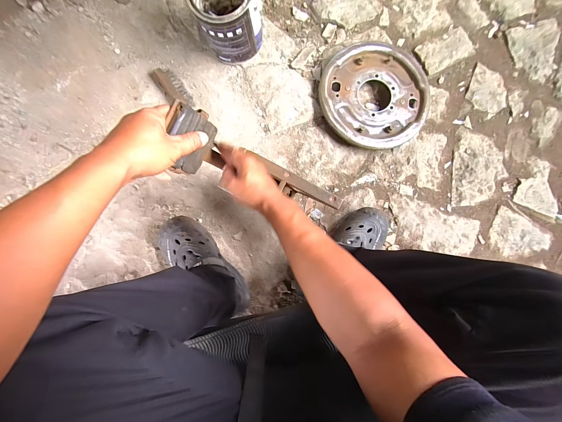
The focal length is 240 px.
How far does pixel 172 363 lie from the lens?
25.2 cm

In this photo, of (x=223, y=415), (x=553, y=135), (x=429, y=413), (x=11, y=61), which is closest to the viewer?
(x=429, y=413)

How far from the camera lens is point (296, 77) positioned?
66.7cm

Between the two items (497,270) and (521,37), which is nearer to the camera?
(497,270)

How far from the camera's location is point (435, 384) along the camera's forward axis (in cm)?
18.9

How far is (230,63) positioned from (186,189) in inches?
14.35

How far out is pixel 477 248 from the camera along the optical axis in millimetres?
670

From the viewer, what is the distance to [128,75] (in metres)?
0.638

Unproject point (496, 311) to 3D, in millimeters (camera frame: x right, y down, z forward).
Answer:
(218, 102, 245)

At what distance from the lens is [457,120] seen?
0.702 m

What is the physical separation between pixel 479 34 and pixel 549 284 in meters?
0.855

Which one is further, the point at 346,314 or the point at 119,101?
the point at 119,101

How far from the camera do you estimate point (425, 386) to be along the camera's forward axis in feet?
0.627

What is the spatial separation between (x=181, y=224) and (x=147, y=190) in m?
0.161

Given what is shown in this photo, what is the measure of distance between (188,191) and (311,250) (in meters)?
0.444

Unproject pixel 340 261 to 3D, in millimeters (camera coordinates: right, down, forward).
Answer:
(73, 61, 294)

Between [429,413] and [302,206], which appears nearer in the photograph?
[429,413]

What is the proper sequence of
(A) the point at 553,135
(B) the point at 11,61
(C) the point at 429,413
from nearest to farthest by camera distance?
(C) the point at 429,413 → (B) the point at 11,61 → (A) the point at 553,135

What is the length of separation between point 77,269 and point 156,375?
1.682 feet

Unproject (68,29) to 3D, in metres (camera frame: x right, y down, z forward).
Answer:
(-0.554, -0.473, 0.629)

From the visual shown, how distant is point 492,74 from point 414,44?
24.8 centimetres

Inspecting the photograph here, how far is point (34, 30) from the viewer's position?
0.622 metres

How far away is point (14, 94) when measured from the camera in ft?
1.996
